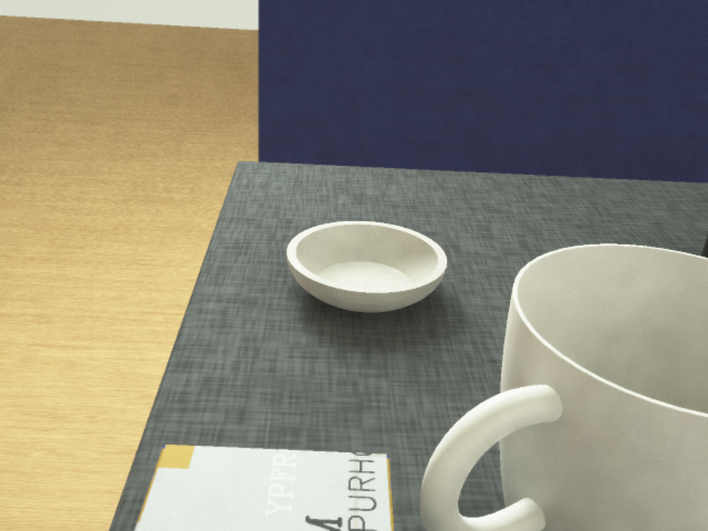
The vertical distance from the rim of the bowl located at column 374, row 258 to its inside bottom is 17 mm.
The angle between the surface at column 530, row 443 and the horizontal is 85°.
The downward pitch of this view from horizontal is 27°.
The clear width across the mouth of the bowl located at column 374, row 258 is 72 mm.
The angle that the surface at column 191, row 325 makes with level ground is 0°.
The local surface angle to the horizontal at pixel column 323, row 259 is 41°.
